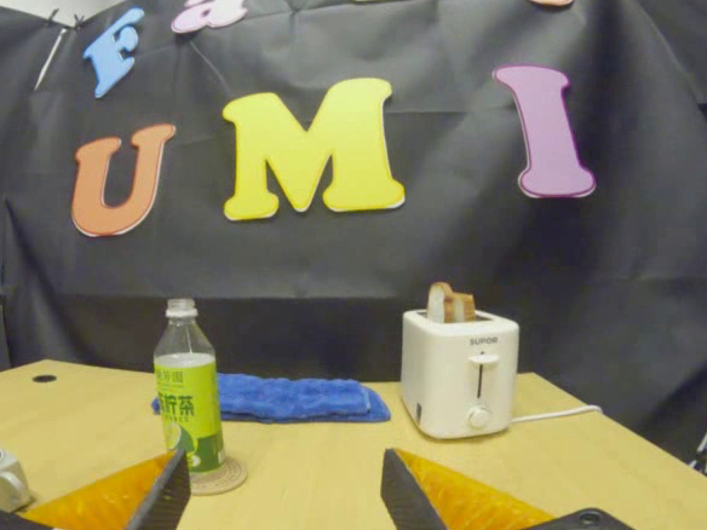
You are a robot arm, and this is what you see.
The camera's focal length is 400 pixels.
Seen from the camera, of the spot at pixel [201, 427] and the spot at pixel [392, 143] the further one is the spot at pixel [392, 143].
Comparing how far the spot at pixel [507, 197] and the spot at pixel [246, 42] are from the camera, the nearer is the spot at pixel [507, 197].
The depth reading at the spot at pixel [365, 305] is 694 mm.
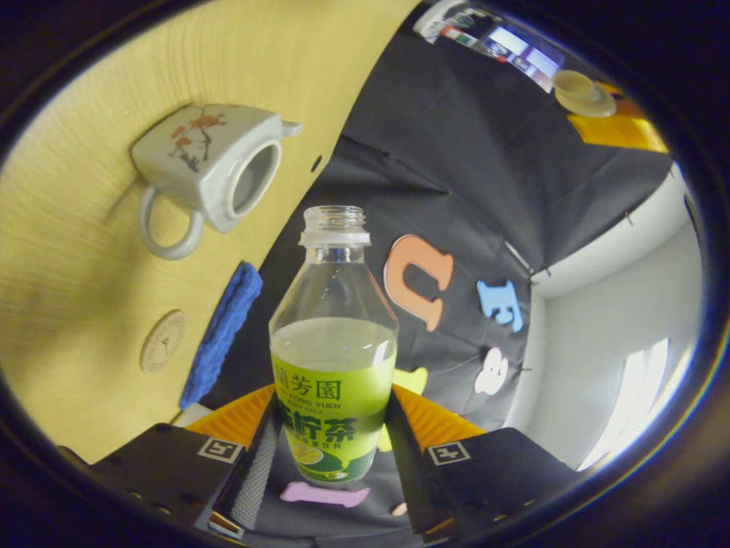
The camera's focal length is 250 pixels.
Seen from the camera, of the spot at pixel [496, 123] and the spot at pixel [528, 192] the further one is the spot at pixel [528, 192].
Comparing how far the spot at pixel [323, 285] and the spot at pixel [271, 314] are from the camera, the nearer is the spot at pixel [323, 285].
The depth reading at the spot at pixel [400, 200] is 923 mm.
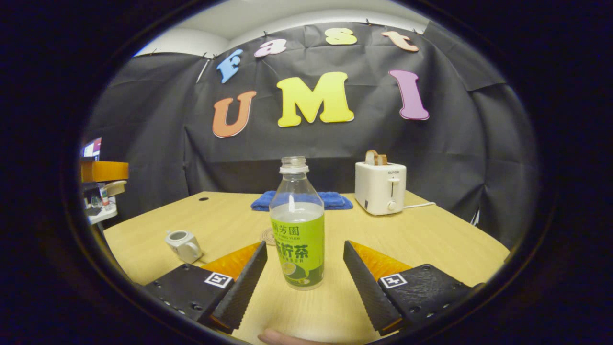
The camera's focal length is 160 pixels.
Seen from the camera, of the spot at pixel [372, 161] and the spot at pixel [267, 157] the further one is the spot at pixel [267, 157].
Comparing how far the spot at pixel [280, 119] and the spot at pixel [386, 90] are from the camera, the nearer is the spot at pixel [386, 90].
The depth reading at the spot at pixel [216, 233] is 338 mm.
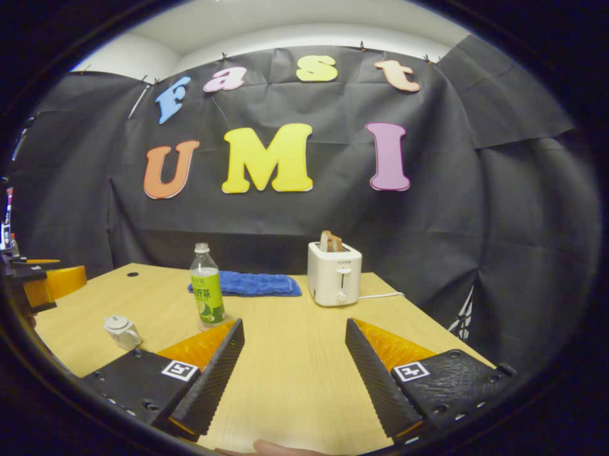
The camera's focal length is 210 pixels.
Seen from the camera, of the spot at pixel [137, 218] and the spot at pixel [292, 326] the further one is the spot at pixel [137, 218].
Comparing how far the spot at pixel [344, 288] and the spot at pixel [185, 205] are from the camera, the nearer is the spot at pixel [344, 288].
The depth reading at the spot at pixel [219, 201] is 770 mm.
